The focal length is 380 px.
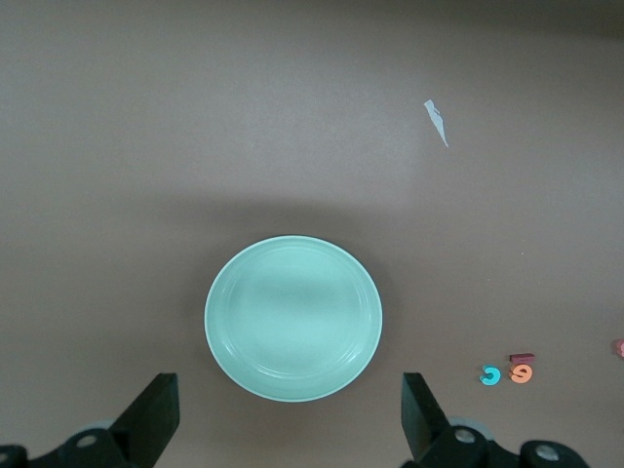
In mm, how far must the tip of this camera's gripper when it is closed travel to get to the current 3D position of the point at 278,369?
307

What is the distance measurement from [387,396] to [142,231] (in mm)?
354

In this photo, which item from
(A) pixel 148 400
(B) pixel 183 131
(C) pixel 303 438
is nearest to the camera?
(A) pixel 148 400

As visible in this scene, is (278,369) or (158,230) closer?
(158,230)

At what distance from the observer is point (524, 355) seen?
1.531 ft

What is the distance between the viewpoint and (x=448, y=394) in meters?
0.475

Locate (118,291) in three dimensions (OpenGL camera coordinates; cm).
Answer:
(-22.7, -6.1, -43.3)

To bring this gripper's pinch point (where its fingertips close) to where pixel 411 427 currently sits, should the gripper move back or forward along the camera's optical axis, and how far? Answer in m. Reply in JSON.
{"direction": "back", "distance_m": 0.031}

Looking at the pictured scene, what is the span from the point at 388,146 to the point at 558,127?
0.192 meters

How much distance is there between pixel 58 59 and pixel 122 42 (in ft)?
0.226

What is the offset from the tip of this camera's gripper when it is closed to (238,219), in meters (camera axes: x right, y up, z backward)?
(-0.076, 0.083, -0.260)

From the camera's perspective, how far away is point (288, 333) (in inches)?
17.59

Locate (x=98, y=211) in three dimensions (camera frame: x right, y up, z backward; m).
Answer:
(-0.239, 0.030, -0.416)

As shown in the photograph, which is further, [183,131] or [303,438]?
[303,438]

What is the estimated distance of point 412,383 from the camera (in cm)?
13.7

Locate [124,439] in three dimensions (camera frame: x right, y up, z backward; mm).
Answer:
(-57, -60, -112)

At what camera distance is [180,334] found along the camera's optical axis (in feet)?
1.464

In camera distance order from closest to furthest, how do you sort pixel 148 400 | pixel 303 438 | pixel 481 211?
pixel 148 400 < pixel 481 211 < pixel 303 438

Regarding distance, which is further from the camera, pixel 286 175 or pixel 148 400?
pixel 286 175

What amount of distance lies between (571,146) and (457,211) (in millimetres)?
146

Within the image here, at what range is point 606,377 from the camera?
1.574ft

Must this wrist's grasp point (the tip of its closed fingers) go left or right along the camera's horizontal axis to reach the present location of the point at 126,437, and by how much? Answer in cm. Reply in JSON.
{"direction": "left", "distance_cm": 4.6}

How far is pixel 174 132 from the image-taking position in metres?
0.404

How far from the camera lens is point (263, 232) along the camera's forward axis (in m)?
0.428

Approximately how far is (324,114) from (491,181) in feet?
0.669

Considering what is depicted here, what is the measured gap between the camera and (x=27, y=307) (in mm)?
433

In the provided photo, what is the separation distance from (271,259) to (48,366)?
0.981 feet
